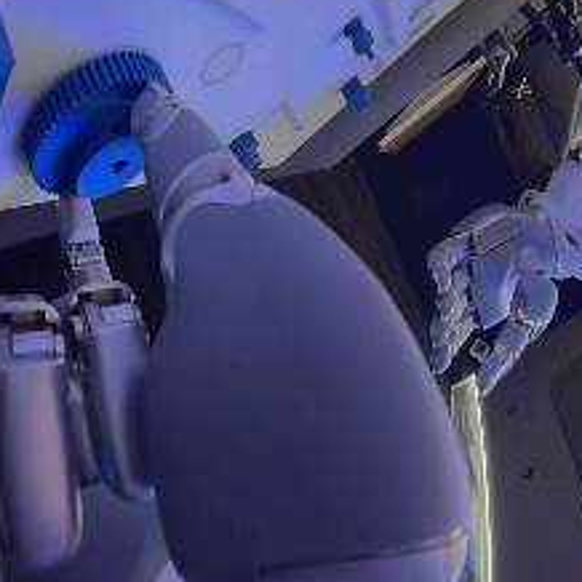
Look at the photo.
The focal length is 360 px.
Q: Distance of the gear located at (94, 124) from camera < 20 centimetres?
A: yes
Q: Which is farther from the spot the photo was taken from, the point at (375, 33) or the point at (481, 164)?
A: the point at (481, 164)
